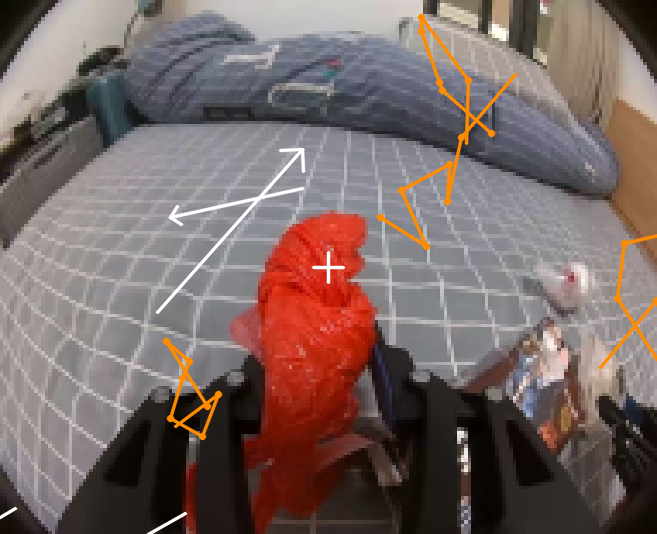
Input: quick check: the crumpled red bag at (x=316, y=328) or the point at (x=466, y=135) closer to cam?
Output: The crumpled red bag at (x=316, y=328).
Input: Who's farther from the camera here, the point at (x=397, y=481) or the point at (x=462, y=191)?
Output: The point at (x=462, y=191).
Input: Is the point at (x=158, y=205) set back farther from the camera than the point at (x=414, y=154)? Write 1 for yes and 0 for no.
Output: 0
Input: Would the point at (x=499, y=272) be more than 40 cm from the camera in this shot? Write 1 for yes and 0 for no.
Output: 0
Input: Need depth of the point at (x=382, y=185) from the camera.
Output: Roughly 34.6 cm.
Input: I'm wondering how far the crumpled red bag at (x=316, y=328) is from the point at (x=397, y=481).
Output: Roughly 8.1 cm.
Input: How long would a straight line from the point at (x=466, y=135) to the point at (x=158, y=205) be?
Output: Roughly 64.6 cm.
